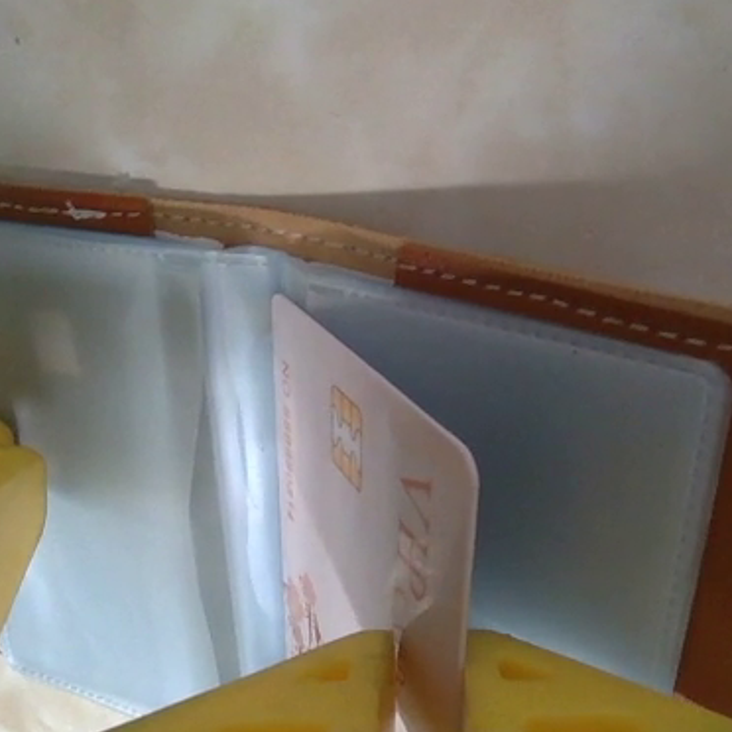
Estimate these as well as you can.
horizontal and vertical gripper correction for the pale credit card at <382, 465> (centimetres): left 0.5; up 2.3
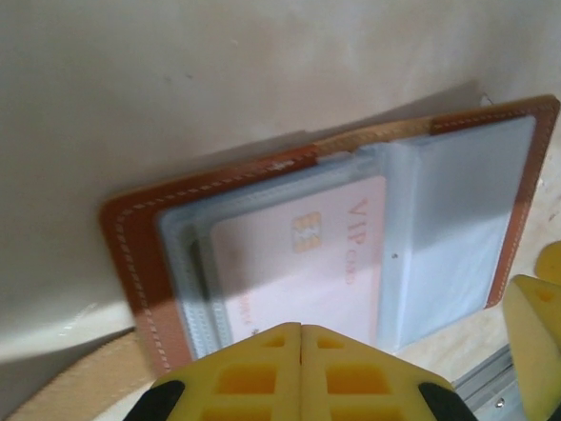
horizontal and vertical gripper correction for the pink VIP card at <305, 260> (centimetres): right 0.1; up 0.9
